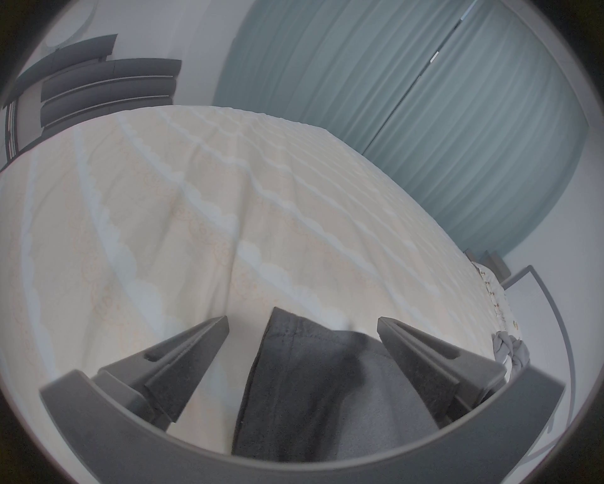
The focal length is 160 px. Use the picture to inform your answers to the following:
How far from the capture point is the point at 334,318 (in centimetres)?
10.9

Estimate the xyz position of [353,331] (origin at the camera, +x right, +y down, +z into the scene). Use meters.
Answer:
(0.037, 0.065, 0.106)

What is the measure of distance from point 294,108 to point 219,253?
1.479 meters

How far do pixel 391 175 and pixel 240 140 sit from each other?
4.002 feet

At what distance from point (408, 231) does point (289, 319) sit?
0.363 meters

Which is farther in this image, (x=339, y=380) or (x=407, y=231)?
(x=407, y=231)

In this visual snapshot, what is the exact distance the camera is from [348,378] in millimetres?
81

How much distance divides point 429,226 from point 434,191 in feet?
2.357

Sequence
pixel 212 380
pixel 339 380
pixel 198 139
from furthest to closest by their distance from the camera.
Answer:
pixel 198 139 > pixel 339 380 > pixel 212 380

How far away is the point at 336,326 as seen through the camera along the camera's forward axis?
0.105 m

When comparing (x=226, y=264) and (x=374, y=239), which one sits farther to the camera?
(x=374, y=239)

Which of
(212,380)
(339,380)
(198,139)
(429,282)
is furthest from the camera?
(429,282)

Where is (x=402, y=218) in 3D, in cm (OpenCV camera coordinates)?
(26.4, -6.1, 38.3)

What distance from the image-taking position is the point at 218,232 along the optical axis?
0.358ft

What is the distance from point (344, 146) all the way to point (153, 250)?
2.884 feet

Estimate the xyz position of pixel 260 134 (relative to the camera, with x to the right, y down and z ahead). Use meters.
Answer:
(-0.082, -0.218, 0.290)

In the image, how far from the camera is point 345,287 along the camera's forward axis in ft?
0.436

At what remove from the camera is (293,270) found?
0.120 metres

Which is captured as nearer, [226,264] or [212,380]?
[212,380]

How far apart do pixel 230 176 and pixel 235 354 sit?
0.518 feet

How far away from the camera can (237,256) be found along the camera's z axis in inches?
4.13

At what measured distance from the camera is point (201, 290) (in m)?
0.081

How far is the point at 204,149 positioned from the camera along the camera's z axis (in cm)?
16.7
